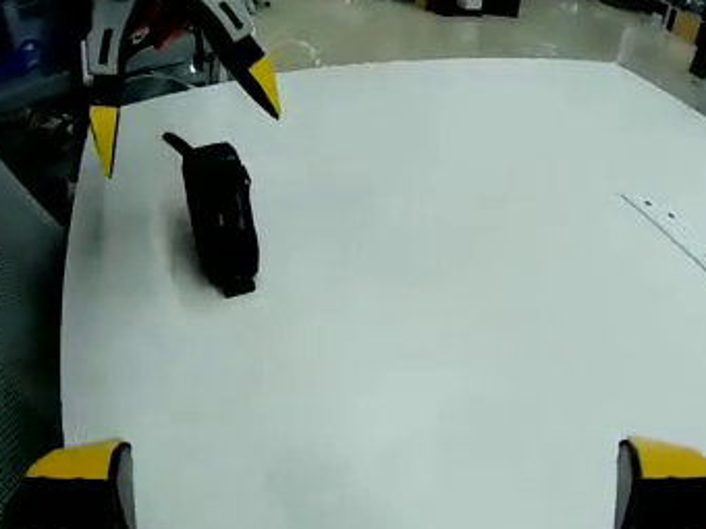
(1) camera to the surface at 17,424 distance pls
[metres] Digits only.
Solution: 0.224
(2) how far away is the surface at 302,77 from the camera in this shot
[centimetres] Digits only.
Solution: 62.7
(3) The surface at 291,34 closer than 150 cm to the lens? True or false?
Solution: False
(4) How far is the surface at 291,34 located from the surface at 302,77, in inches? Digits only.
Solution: 118.2
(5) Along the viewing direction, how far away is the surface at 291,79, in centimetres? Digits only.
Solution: 61.9
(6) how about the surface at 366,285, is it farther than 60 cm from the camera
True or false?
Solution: False
